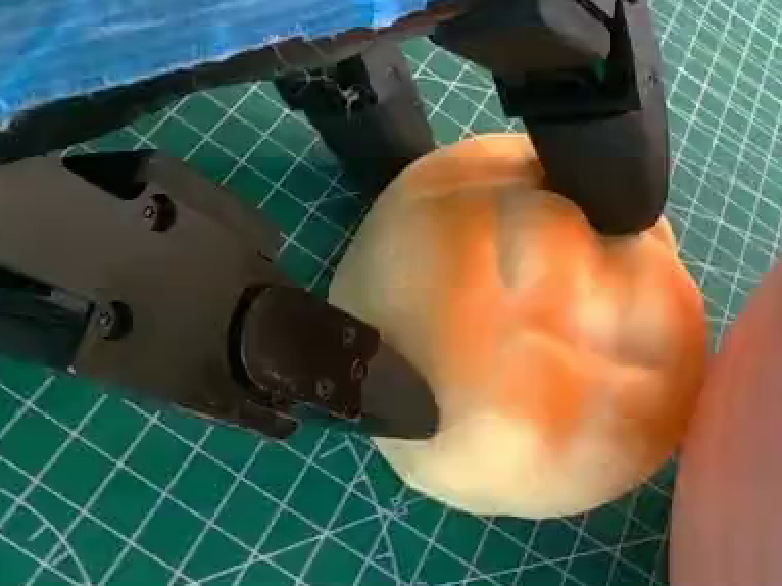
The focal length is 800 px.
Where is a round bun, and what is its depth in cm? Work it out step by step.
Location: (556, 335)
Opposite edges: (466, 142), (584, 510)
Apparent span = √((584 − 466)² + (510 − 142)²) = 386 px
Real span ≈ 7.3 cm
Depth = focal length × real span / apparent span = 800 × 7.3 / 386 = 15.1 cm
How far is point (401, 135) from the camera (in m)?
0.171
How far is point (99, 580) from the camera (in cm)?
13.4
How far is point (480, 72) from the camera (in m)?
0.226
